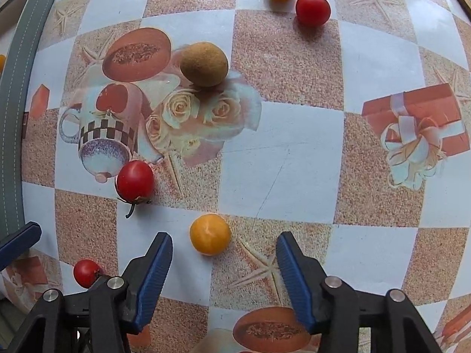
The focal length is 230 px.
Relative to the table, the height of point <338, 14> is 0 millimetres.
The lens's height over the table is 124 millimetres.
